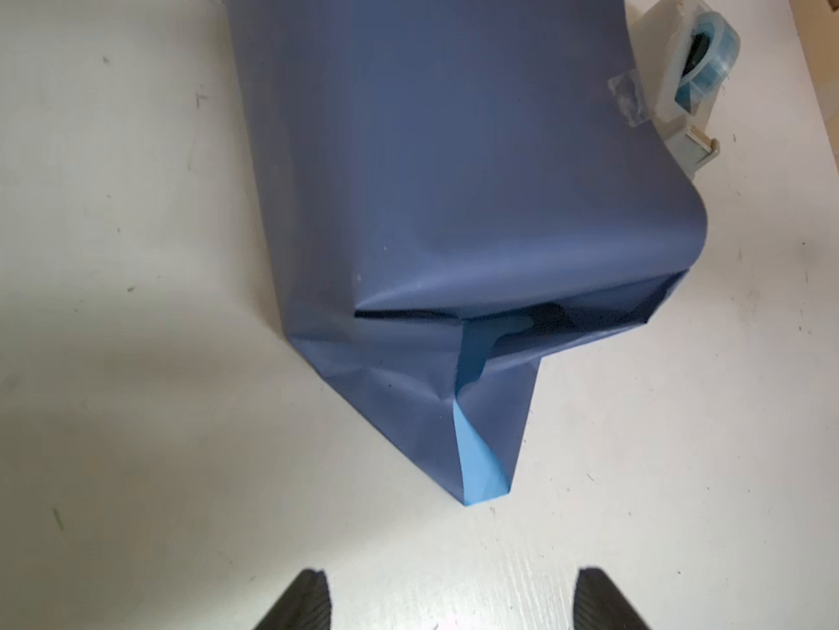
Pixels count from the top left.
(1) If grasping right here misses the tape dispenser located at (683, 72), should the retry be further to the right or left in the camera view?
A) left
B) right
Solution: B
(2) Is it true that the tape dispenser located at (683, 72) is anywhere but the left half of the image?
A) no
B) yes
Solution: B
